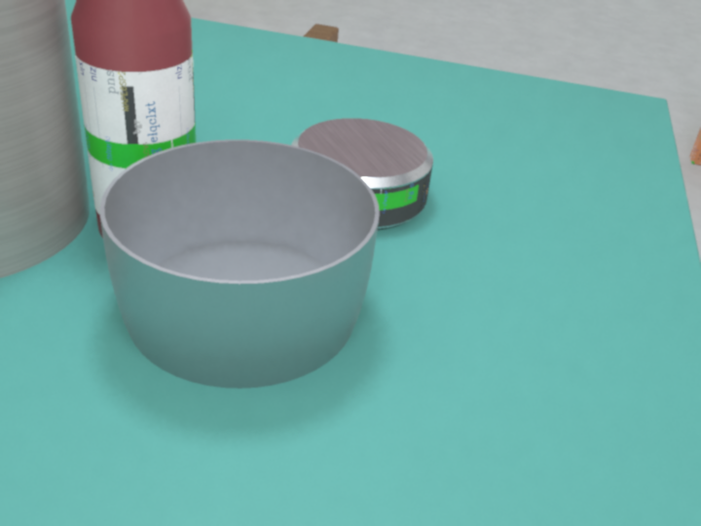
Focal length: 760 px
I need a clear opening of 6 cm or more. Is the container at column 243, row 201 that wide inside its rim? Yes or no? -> Yes
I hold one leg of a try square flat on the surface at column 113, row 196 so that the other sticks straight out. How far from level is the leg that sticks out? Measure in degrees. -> Approx. 2 deg
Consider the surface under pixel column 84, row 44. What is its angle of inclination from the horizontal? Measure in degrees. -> Approx. 90 deg
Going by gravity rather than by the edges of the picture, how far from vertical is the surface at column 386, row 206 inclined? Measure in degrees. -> Approx. 0 deg
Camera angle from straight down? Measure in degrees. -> Approx. 55 deg
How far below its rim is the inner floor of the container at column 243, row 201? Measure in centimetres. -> Approx. 6 cm
